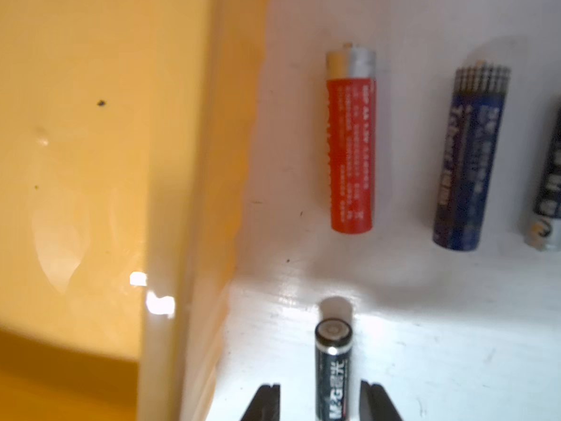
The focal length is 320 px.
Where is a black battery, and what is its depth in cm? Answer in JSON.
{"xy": [332, 390], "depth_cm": 11.1}
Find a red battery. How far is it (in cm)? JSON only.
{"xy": [350, 154], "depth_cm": 8.8}
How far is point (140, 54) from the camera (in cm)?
9.3
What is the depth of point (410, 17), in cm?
8.6
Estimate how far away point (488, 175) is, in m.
0.09
